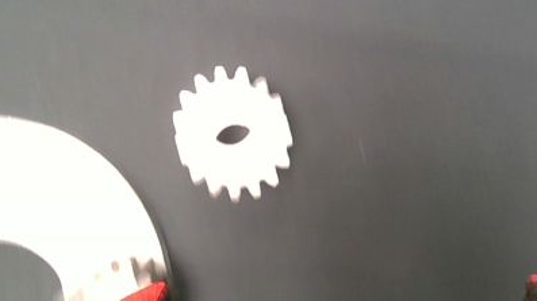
To grasp the gear at (223, 104), what opening width is needed?
A. 0.018 metres B. 0.029 metres C. 0.047 metres
Answer: C
What's the range from the camera to the gear at (223, 104)?
A. 0.394 metres B. 0.219 metres
Answer: B
